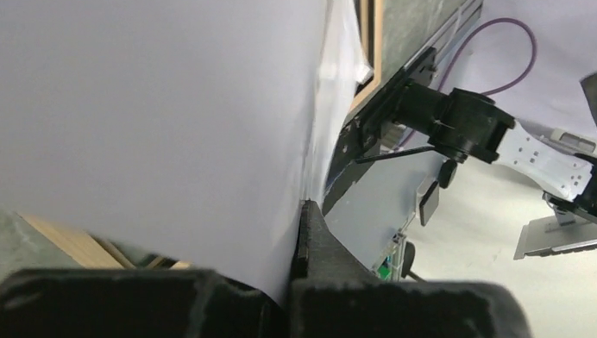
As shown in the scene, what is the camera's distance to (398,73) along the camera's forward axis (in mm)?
507

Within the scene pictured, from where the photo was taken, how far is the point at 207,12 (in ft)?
0.73

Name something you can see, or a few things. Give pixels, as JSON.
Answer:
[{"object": "white sheet", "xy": [143, 90]}]

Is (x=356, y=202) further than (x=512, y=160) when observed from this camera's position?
Yes

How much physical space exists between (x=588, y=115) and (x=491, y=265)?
3.760 ft

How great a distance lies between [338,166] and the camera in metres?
0.49

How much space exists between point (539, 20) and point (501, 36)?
0.243 ft

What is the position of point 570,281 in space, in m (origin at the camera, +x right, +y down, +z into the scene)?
(1.022, 0.423, 1.338)

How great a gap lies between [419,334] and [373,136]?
49.5cm

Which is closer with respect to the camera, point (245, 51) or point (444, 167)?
point (245, 51)

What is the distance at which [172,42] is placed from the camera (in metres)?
0.21

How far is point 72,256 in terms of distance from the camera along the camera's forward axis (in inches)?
9.51

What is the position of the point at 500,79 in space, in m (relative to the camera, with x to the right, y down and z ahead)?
(0.412, -0.182, 0.729)

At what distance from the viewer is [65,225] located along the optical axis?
228 mm

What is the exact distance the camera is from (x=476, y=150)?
0.45 metres

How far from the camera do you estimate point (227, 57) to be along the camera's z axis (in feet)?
0.76

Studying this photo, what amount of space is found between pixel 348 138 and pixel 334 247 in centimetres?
39.5

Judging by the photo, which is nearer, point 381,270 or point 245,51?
point 245,51
